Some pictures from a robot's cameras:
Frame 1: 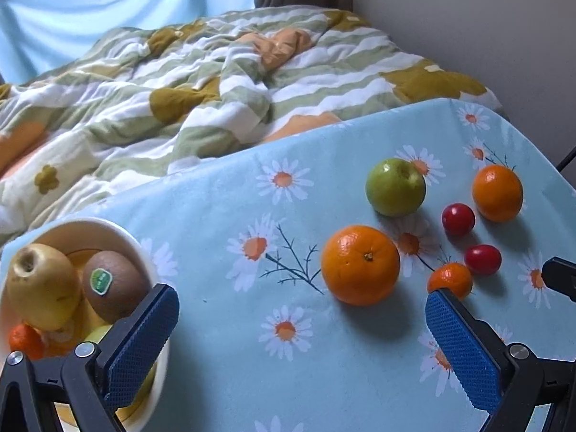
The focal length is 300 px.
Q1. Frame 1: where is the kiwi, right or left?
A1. Left.

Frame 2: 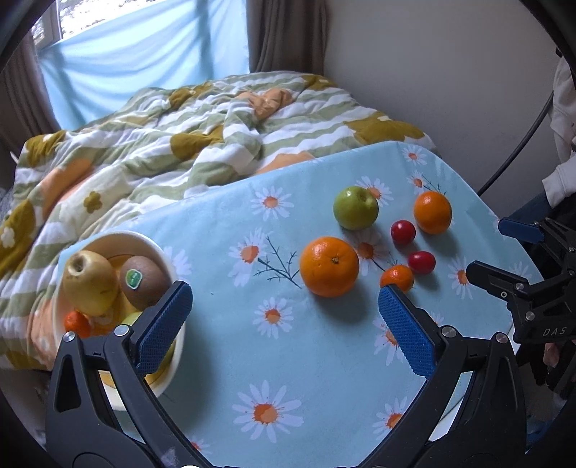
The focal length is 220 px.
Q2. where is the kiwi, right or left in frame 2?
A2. Left.

